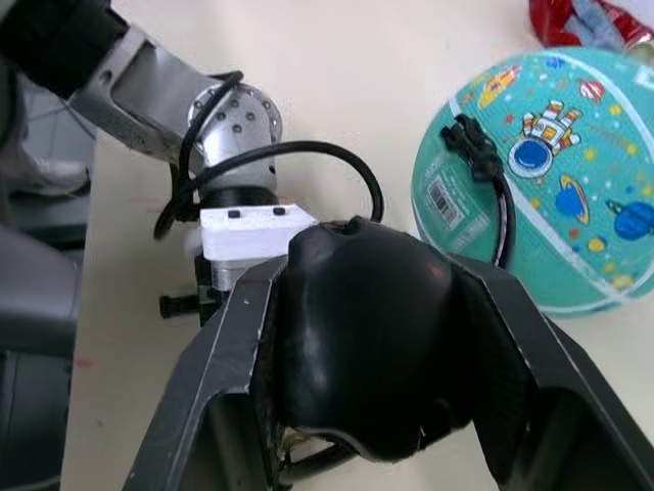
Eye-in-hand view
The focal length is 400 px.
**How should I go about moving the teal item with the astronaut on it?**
Move the black cable and connector lying on it aside first, then lift it gently by its edges.

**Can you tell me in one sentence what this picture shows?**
A dark gripper holding a rounded black object is seen close up over a pale tabletop, with a metallic robot arm and black cable behind it and a teal space-themed item with an astronaut and planets to the right.

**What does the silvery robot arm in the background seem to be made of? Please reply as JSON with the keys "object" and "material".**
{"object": "silvery robot arm", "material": "metal"}

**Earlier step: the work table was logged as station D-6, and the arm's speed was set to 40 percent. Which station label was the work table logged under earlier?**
The work table was logged as station D-6.

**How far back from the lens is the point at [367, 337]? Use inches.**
It's about 2.8 in away.

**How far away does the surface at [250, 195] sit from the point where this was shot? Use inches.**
9.1 in from the camera.

